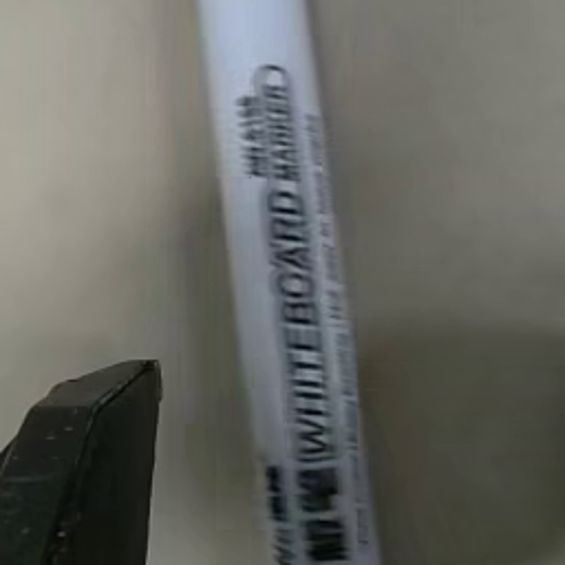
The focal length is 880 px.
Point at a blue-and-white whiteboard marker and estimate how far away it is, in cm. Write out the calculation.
Location: (283, 307)
Edge pixels: (239, 353), (353, 338)
Size in pixels = √((353 − 239)² + (353 − 338)²) = 115 px
Physical size ≈ 1.4 cm
Depth = focal length × physical size ÷ size in pixels = 880 × 1.4 ÷ 115 = 10.7 cm
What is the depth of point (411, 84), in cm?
11.2
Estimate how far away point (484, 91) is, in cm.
11.1
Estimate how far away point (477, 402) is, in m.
0.109
